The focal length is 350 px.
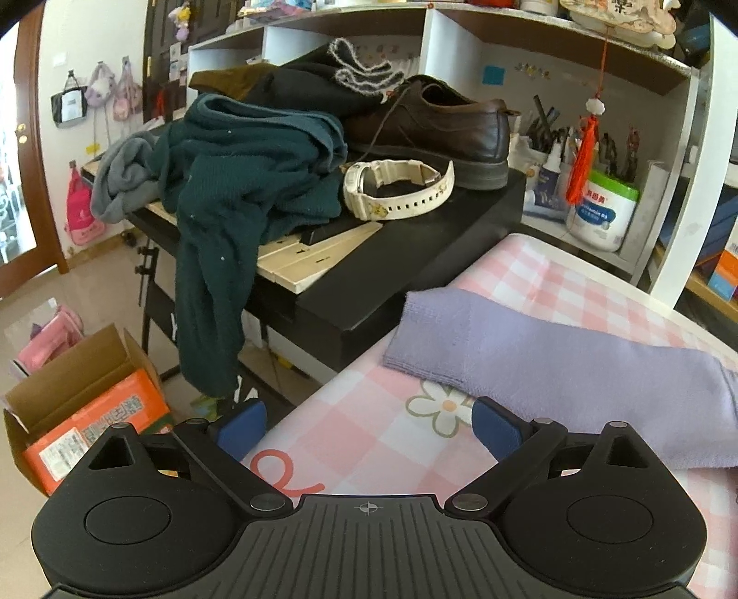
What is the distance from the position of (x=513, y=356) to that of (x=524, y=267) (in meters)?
0.14

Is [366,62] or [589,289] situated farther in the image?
[366,62]

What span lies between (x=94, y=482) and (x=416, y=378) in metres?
0.15

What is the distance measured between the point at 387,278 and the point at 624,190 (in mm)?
365

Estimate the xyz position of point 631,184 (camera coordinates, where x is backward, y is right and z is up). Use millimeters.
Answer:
(-354, 366, 186)

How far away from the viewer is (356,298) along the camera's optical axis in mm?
213

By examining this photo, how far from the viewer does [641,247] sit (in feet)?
1.16

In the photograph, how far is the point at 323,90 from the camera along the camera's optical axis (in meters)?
0.31

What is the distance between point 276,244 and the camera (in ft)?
0.84

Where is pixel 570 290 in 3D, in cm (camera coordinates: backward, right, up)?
(-28.3, 18.7, 2.5)

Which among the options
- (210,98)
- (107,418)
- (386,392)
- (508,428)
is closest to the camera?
(508,428)

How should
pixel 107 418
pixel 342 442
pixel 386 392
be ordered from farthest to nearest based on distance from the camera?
pixel 107 418 > pixel 386 392 > pixel 342 442

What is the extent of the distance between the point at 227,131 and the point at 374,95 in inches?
7.18

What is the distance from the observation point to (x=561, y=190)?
0.43 meters

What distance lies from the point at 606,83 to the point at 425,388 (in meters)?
0.67

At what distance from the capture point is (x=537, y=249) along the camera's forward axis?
35.1 centimetres

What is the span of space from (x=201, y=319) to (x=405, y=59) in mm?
727

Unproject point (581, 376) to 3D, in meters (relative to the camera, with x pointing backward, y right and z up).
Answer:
(-0.188, 0.134, -0.037)

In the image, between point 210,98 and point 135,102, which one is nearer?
point 210,98

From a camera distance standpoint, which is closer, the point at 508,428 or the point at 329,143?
the point at 508,428

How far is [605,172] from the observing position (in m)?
0.40

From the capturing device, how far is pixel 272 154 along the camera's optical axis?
0.815 ft

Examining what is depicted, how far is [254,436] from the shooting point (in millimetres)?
113
